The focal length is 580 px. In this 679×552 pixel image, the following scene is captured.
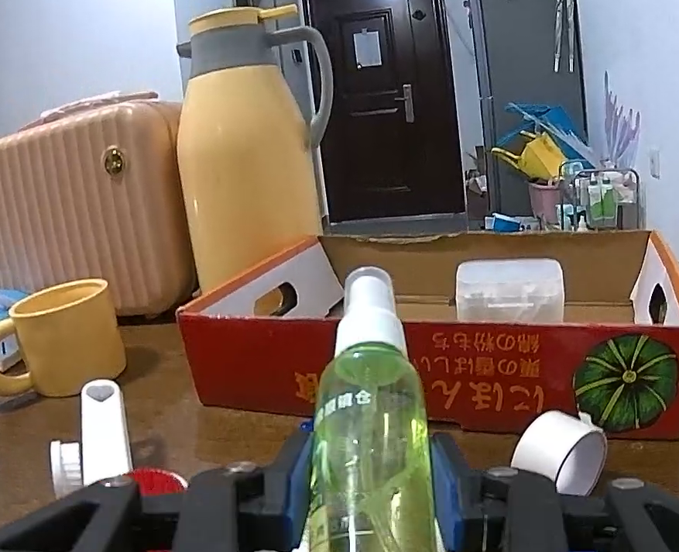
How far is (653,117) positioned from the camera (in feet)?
5.457

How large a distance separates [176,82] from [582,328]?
2.867 meters

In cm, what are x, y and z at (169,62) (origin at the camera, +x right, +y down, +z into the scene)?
(-88.5, -110.5, 275.1)

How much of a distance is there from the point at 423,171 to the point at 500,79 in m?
1.960

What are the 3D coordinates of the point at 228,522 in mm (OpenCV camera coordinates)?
(-16, 35, 76)

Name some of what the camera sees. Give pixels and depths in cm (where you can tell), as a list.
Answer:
- yellow mug (61,338): 44.5 cm
- green spray bottle (375,446): 12.6 cm
- red cardboard box (438,370): 32.4 cm
- clear lidded container (509,286)

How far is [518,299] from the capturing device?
334 mm

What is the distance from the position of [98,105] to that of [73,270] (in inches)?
8.25

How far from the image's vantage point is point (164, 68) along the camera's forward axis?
2765 mm

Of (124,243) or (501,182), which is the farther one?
(501,182)

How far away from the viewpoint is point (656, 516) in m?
0.074

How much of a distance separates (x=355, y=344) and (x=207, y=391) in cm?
27.3

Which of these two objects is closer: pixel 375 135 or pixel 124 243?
pixel 124 243

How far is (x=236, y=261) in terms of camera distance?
0.572 meters

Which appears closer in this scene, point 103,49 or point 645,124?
point 645,124

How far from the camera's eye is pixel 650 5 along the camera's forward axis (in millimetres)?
1504

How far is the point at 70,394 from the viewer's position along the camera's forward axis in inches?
17.97

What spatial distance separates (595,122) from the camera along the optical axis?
8.446 feet
